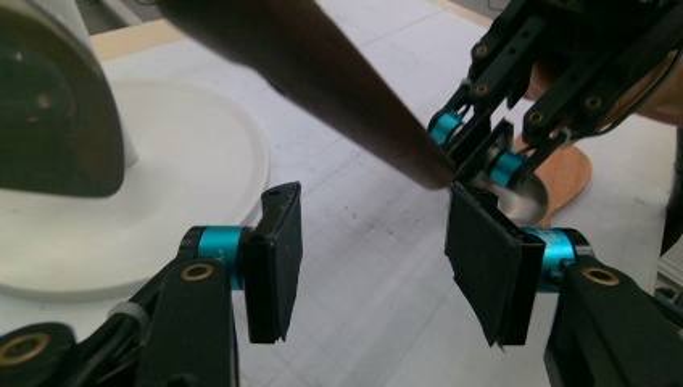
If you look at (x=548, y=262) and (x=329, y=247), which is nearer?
(x=548, y=262)

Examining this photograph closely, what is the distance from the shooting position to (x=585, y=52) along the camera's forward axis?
153mm

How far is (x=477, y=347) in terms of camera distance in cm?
21.5

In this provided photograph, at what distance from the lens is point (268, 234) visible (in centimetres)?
7.6

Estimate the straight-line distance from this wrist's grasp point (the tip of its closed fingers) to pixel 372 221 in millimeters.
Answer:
156

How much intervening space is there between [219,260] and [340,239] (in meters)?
0.182

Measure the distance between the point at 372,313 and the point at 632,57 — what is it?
18.2 cm

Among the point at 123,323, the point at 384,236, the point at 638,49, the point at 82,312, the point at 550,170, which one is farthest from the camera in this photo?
the point at 550,170

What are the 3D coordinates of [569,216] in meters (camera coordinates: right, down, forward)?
(0.201, 0.022, 0.305)

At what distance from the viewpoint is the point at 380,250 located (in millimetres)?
251

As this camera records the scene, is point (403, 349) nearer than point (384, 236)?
Yes

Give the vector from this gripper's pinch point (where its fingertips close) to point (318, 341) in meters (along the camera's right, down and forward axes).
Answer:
(-0.024, 0.080, 0.090)

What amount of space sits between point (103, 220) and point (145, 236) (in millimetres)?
30

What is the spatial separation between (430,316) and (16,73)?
24.4 cm

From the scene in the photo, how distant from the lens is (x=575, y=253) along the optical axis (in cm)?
7.2

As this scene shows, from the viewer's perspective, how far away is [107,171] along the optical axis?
0.169 m

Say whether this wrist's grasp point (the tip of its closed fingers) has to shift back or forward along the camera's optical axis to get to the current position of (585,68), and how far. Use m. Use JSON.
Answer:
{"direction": "forward", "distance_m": 0.038}

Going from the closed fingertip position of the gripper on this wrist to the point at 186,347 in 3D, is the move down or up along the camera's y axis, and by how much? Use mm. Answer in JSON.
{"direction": "down", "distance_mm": 16}

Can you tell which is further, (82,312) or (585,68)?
(82,312)

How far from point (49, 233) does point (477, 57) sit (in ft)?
0.863

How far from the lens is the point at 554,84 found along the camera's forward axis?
0.153 m

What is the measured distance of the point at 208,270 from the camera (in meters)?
0.069

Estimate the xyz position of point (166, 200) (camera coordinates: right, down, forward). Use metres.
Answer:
(-0.118, 0.006, 0.236)

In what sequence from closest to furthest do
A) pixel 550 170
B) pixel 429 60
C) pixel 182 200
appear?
pixel 182 200 < pixel 550 170 < pixel 429 60

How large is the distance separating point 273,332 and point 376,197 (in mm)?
214

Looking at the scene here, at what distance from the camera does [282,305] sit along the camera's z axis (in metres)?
0.078

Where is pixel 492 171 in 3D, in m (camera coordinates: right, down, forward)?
(0.069, -0.009, 0.159)
